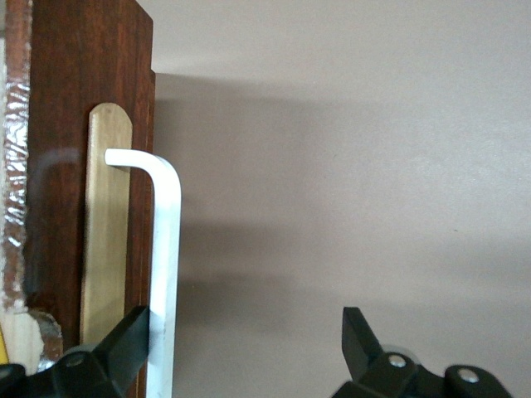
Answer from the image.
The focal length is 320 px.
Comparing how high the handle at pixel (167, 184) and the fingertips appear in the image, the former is higher.
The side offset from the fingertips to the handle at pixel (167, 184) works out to 3.3 cm to the left.
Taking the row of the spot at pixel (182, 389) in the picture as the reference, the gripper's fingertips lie above it.
